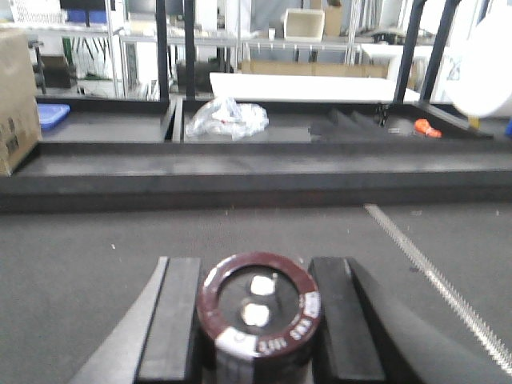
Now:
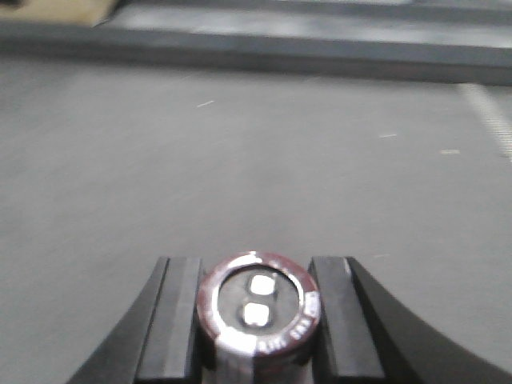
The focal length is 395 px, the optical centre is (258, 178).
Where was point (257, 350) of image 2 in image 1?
moved
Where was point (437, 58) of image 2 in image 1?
[337, 184]
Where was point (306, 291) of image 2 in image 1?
moved
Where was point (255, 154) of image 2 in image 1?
hidden
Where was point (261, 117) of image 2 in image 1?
[175, 254]
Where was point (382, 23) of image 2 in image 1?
[288, 158]
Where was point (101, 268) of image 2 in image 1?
out of view
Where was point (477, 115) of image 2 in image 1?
[383, 233]
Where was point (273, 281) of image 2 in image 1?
moved
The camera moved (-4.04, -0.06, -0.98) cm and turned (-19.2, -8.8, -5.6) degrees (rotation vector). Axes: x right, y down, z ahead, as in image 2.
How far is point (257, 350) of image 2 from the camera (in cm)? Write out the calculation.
Match in image 1: it moved, so can't triangulate
Estimated depth ≈ 8.4 cm
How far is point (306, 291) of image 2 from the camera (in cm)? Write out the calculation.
Match in image 1: it moved, so can't triangulate
Estimated depth ≈ 9.3 cm
